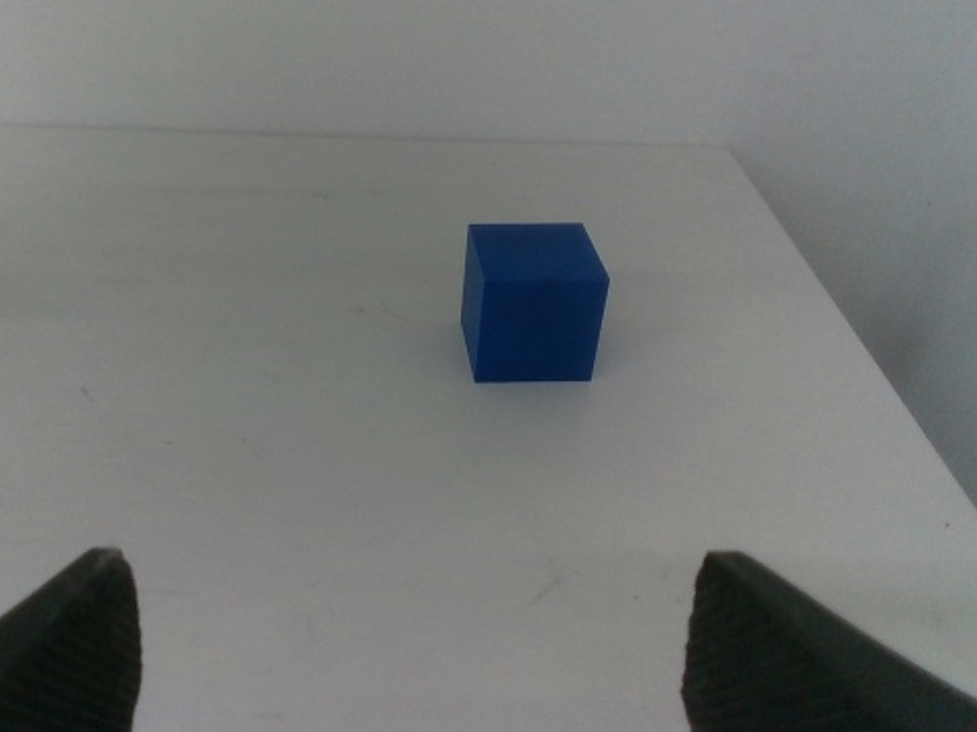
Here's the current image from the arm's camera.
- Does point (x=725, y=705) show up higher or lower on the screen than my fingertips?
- lower
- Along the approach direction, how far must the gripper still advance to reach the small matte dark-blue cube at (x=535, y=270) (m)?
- 0.267 m
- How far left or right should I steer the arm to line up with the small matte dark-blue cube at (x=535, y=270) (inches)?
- 2.4 in right
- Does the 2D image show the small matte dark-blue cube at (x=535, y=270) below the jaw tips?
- no
